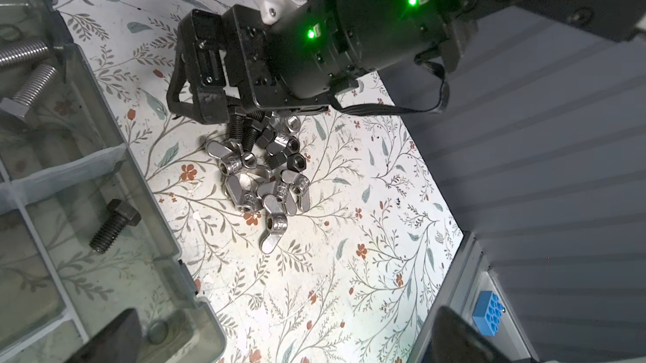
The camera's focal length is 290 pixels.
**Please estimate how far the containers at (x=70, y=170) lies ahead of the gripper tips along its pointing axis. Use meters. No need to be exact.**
about 0.10 meters

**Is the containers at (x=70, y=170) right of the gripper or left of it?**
left

